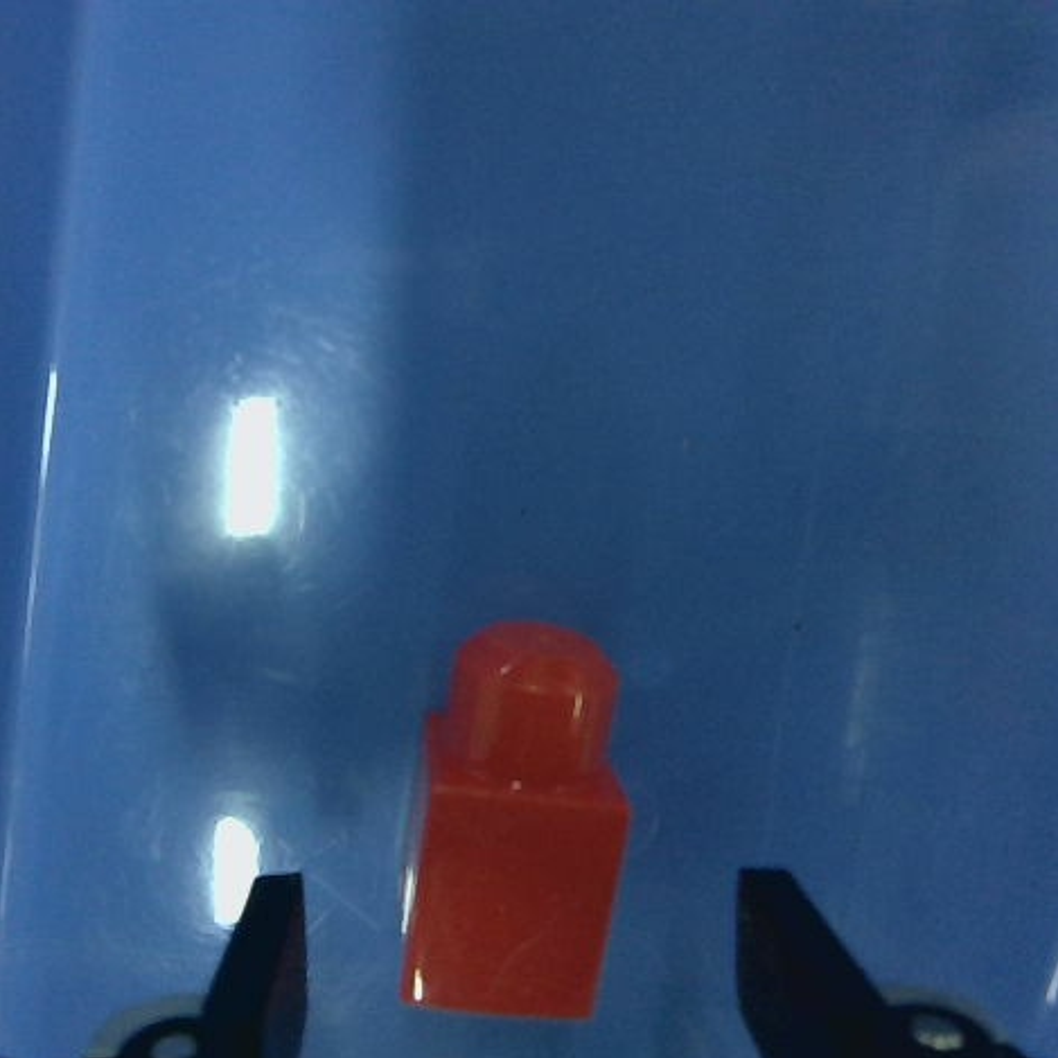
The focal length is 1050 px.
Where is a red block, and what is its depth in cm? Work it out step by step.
Pixel: (517, 869)
Endpoints: (496, 1017), (547, 625)
Size in pixels = √((547 - 496)² + (1017 - 625)²) = 395 px
Physical size ≈ 6.4 cm
Depth = focal length · physical size / size in pixels = 1050 · 6.4 / 395 = 17.0 cm
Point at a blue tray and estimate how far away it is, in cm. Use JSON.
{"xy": [727, 341], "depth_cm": 18.1}
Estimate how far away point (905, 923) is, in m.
0.20
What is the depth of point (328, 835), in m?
0.20
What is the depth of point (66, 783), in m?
0.19
